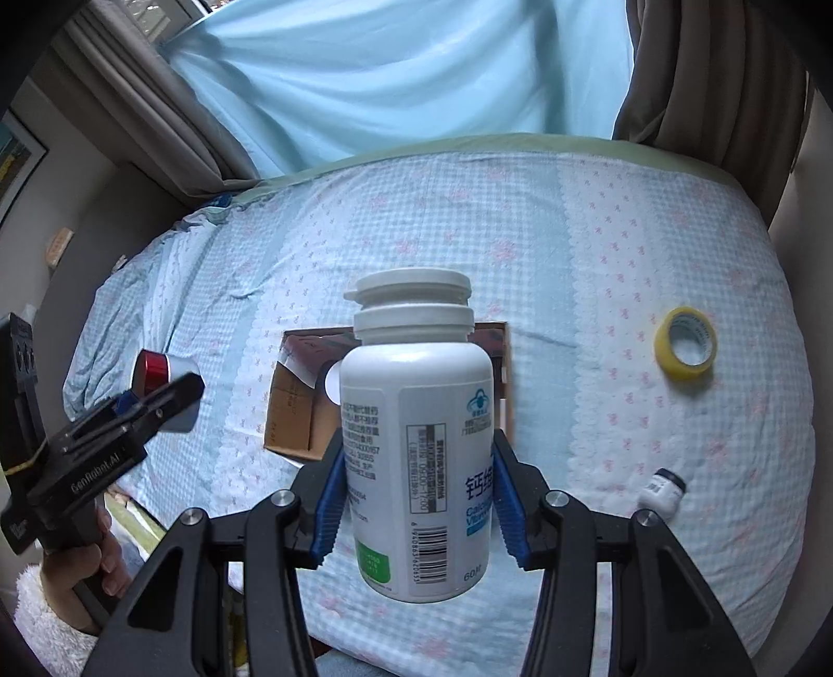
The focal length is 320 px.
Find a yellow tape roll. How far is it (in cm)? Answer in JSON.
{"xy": [686, 339], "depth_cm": 33.2}
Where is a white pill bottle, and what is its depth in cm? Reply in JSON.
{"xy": [417, 389], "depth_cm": 7.7}
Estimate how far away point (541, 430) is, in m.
0.373
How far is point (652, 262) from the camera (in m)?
0.381
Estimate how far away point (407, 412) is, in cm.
7.7
